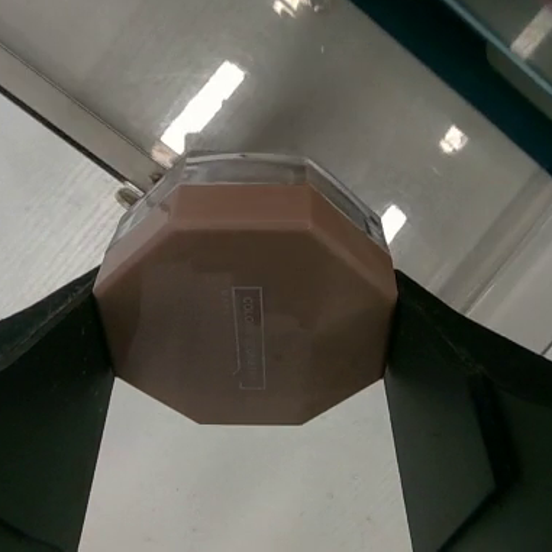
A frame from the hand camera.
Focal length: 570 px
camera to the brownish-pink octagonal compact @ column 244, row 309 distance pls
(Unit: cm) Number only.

11.7

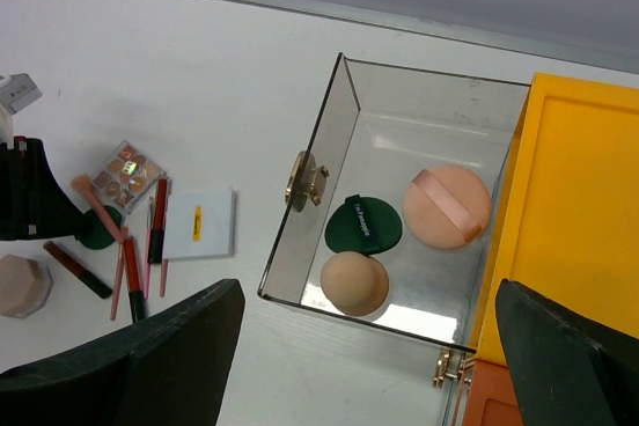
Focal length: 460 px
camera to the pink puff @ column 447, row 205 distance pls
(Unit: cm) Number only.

29.6

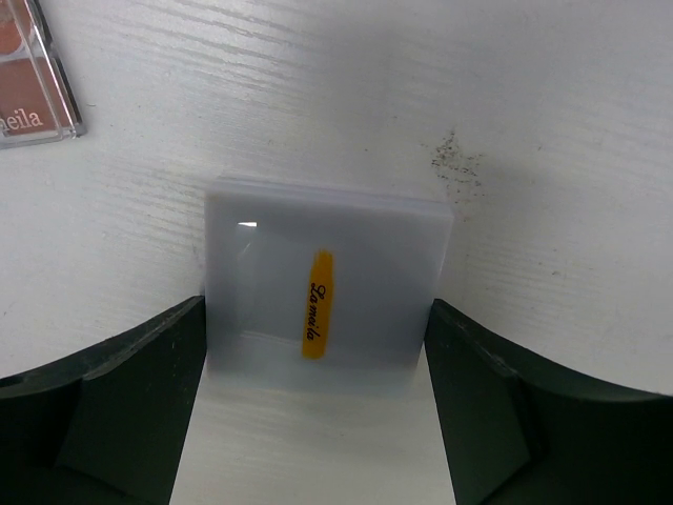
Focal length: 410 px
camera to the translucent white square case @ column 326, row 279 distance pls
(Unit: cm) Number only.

13.2

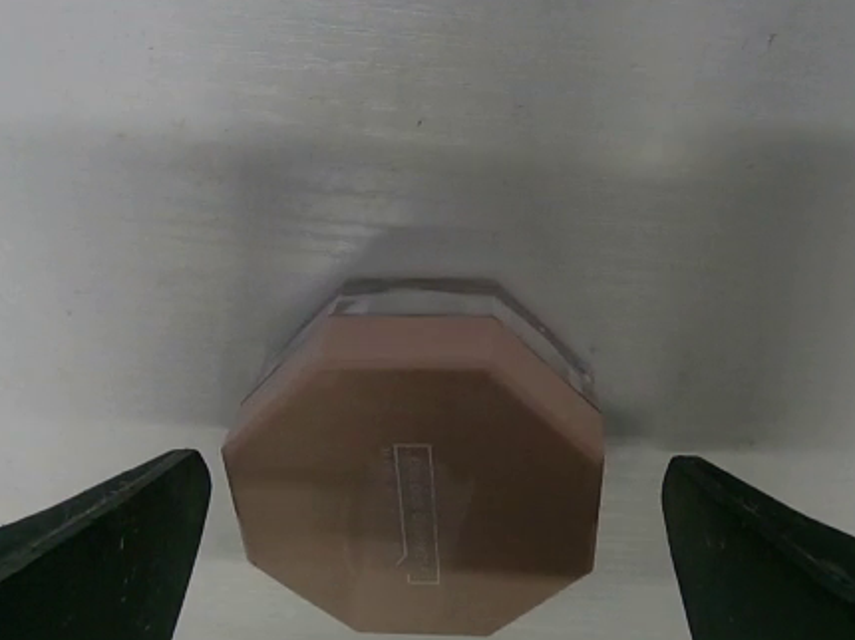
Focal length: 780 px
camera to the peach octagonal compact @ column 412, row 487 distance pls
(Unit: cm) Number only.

12.8

